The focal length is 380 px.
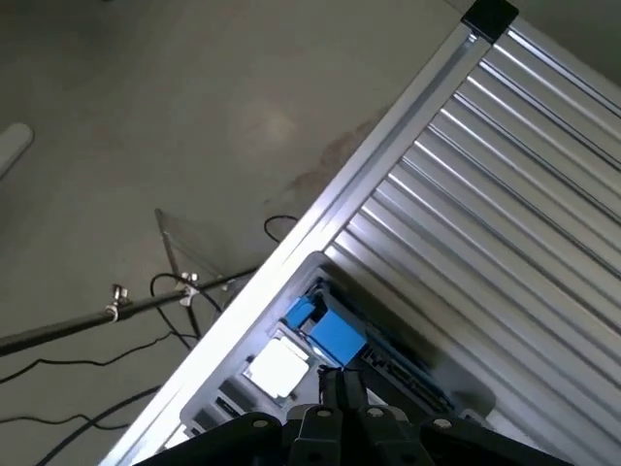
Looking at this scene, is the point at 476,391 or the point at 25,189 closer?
the point at 476,391

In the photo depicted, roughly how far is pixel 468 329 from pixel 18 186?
59.86 inches

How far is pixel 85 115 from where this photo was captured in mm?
1299

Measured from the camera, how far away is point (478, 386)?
13.64 inches

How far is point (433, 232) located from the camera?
0.357 m

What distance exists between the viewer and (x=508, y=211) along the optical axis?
1.160ft

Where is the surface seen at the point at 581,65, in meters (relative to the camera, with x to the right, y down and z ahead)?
(0.255, -0.161, 0.354)

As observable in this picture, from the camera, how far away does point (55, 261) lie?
1283 millimetres

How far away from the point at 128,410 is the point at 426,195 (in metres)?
1.272

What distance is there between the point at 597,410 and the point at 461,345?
0.436ft

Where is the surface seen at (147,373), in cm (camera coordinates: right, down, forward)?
(-52.8, 44.1, 123.1)

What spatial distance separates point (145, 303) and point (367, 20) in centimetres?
111.0

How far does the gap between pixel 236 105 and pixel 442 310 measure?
109.7cm

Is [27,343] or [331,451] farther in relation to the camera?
[27,343]

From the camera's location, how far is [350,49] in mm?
1234

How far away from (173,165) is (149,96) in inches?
10.12

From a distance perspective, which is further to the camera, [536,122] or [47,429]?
[47,429]

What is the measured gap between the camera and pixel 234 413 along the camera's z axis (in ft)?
1.086

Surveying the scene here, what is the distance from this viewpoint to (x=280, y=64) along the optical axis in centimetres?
125.4

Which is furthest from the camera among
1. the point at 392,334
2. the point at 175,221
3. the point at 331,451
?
the point at 175,221

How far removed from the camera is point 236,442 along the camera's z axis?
0.306ft

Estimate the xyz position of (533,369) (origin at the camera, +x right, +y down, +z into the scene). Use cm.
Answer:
(20.5, 12.1, 34.7)

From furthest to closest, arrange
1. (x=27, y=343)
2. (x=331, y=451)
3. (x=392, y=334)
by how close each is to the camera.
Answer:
(x=27, y=343) > (x=392, y=334) > (x=331, y=451)
